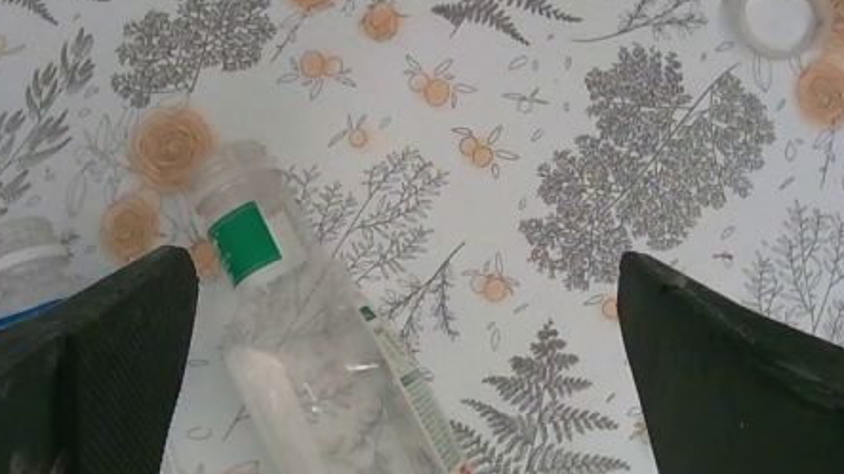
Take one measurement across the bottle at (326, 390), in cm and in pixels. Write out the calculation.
Real size ≈ 7.5 cm
Edges: (256, 426), (406, 351)
Size in pixels = √((406 − 256)² + (426 − 351)²) = 168 px
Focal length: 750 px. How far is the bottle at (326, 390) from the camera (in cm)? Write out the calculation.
Depth = focal length × real size / size in pixels = 750 × 7.5 / 168 = 33.5 cm
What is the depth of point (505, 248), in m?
0.342
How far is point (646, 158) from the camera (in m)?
0.346
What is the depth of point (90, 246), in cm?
34.7
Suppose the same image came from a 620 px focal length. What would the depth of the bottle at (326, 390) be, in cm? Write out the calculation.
Depth = focal length × real size / size in pixels = 620 × 7.5 / 168 = 27.7 cm
